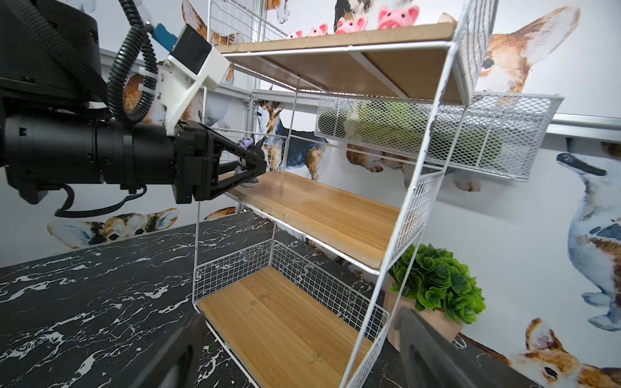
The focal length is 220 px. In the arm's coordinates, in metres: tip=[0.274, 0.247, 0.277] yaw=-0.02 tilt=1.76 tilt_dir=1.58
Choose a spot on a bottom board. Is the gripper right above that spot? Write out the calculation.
Bottom board: pixel (292, 342)
Where the gripper would land: below the picture
Offset right in the picture ≈ 0.021 m
Offset up in the picture ≈ 0.219 m
Picture right, in the arm's axes = (cos(yaw), sin(yaw)) = (cos(-0.02), sin(-0.02)) = (1.000, -0.020)
Picture up, in the arm's axes = (-sin(yaw), cos(yaw)) = (0.020, 1.000)
Move = offset right · picture right + offset up · picture up = 0.021 · (1.000, -0.020) + 0.219 · (0.020, 1.000) = (0.025, 0.219) m
Goal = tip + move = (0.274, 0.247) + (0.025, 0.219) = (0.299, 0.466) m
Length of the move = √(0.025² + 0.219²) = 0.220 m
Lined up (within 0.02 m)? 0.220 ≥ 0.02, so no
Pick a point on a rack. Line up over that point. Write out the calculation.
Rack: pixel (285, 317)
Where the gripper would land: below the picture
Offset right in the picture ≈ 0.006 m
Offset up in the picture ≈ 0.268 m
Picture right, in the arm's axes = (cos(yaw), sin(yaw)) = (cos(-0.02), sin(-0.02)) = (1.000, -0.020)
Picture up, in the arm's axes = (-sin(yaw), cos(yaw)) = (0.020, 1.000)
Move = offset right · picture right + offset up · picture up = 0.006 · (1.000, -0.020) + 0.268 · (0.020, 1.000) = (0.011, 0.268) m
Goal = tip + move = (0.274, 0.247) + (0.011, 0.268) = (0.285, 0.515) m
Length of the move = √(0.011² + 0.268²) = 0.268 m
Already lined up (within 0.02 m)? 0.268 ≥ 0.02, so no
